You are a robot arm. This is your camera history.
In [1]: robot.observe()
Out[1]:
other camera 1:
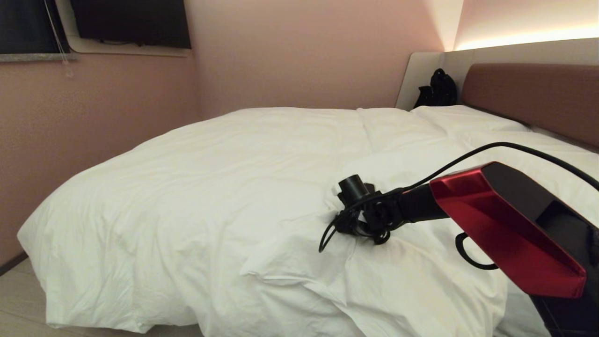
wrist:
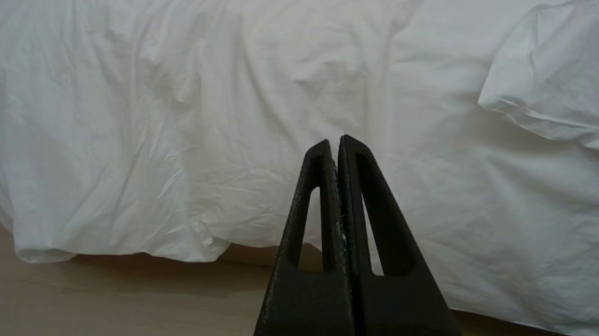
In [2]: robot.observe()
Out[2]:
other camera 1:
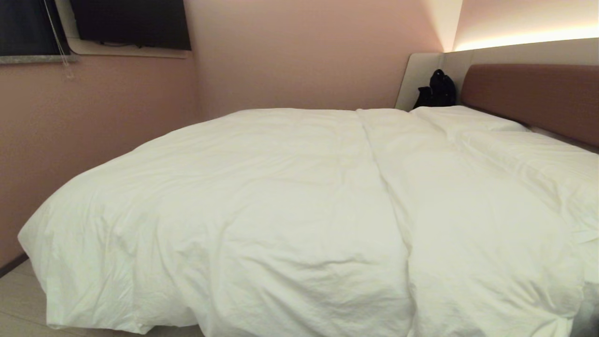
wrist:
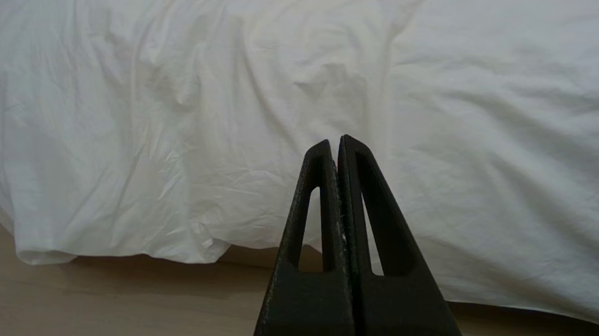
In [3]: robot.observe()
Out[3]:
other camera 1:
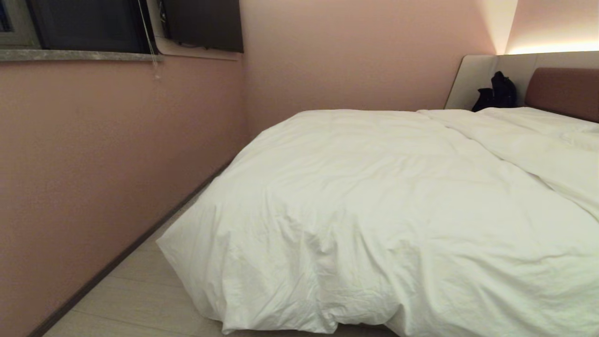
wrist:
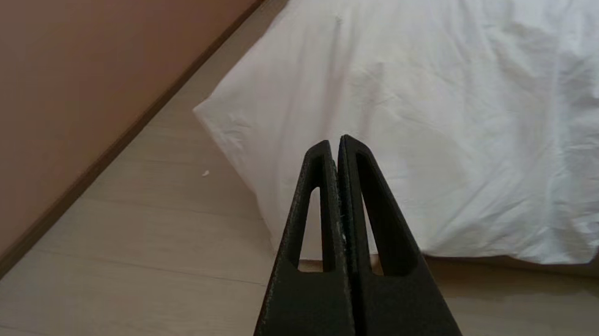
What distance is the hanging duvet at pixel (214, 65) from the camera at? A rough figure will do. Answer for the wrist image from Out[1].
approximately 53 cm
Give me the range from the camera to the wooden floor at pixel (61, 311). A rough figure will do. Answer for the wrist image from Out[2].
approximately 86 cm
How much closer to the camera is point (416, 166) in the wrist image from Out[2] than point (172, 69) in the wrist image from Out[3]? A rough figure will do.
115 cm
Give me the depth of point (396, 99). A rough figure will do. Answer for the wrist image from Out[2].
approximately 50 cm
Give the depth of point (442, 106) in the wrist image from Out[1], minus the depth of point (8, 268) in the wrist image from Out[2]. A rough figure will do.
-47 cm
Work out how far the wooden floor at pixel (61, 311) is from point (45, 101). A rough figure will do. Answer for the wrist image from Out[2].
approximately 50 cm
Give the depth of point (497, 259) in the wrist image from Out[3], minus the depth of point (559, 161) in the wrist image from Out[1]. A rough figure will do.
40 cm
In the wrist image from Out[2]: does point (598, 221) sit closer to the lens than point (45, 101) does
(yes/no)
yes
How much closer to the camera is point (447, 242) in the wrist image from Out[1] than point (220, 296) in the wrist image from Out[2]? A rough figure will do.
34 cm
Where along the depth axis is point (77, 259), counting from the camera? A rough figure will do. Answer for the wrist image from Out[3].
approximately 98 cm
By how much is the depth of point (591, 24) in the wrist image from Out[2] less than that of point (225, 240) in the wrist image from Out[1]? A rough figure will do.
13 cm
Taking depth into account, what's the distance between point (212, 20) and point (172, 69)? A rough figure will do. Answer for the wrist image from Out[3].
approximately 47 cm
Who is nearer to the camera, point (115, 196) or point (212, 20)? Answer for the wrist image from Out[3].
point (115, 196)
